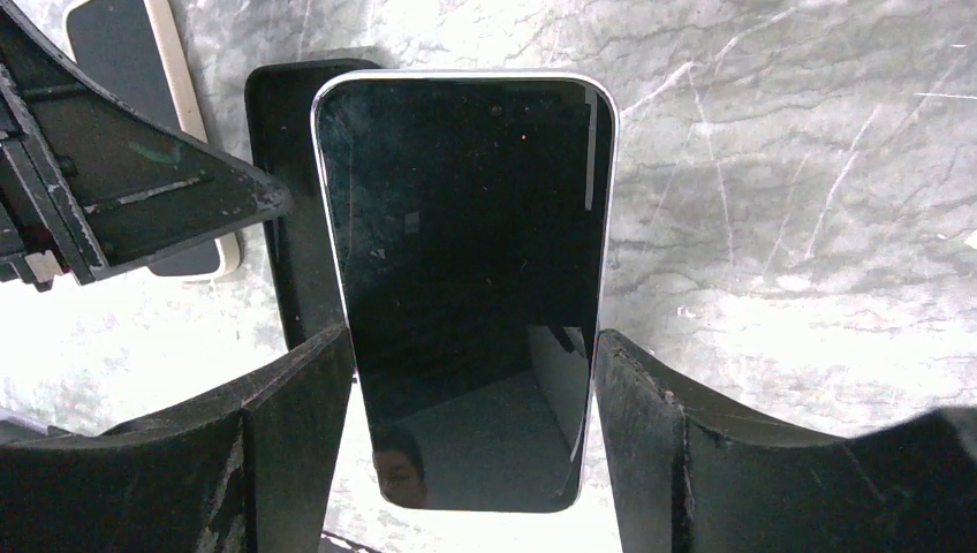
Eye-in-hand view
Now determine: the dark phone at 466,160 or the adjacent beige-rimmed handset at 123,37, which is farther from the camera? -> The adjacent beige-rimmed handset lies farther out.
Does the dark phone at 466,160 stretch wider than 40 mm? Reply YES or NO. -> YES
